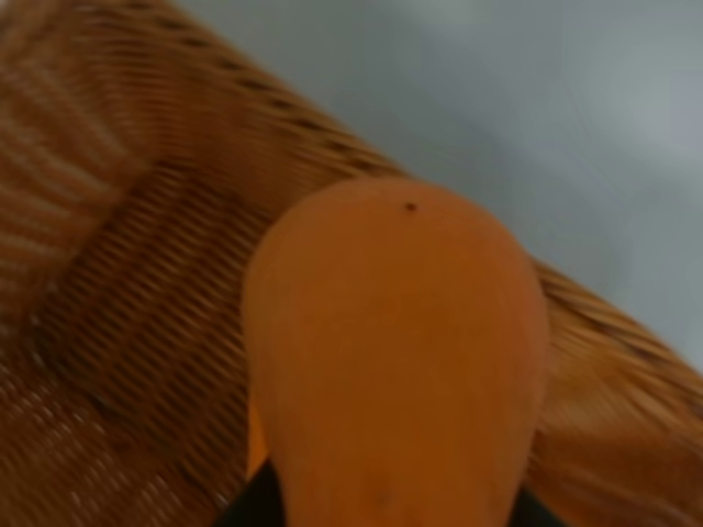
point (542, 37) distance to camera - 12 in.
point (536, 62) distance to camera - 12 in.
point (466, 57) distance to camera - 12 in.
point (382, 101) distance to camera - 12 in.
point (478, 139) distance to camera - 12 in.
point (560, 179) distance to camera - 12 in.
